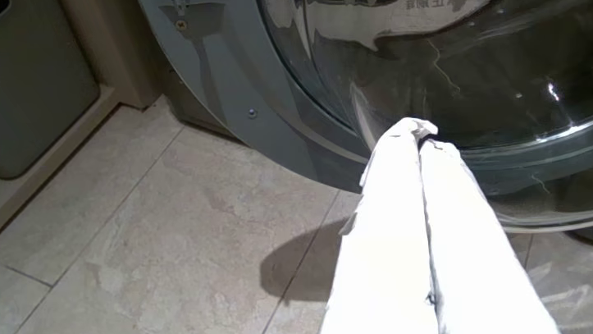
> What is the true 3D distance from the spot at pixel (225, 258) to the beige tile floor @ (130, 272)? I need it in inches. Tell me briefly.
The distance from the spot at pixel (225, 258) to the beige tile floor @ (130, 272) is 6.2 in.
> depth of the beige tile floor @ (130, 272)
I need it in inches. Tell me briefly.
In this image, the depth of the beige tile floor @ (130, 272) is roughly 37.0 in.
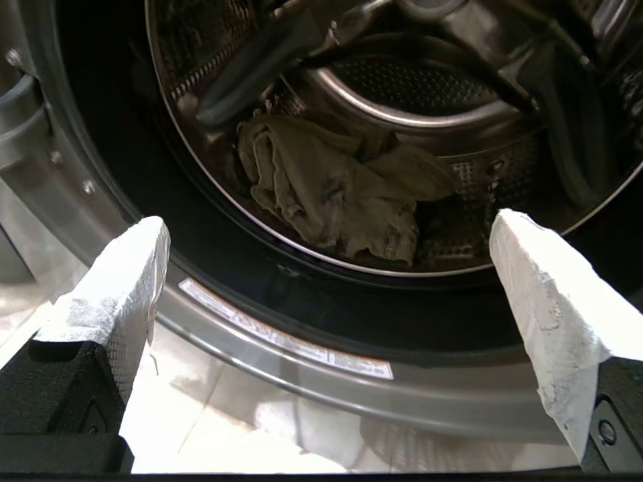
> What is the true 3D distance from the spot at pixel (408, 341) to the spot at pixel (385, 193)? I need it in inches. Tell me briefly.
The distance from the spot at pixel (408, 341) to the spot at pixel (385, 193) is 9.7 in.
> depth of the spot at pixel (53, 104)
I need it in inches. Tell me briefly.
In this image, the depth of the spot at pixel (53, 104) is roughly 11.1 in.
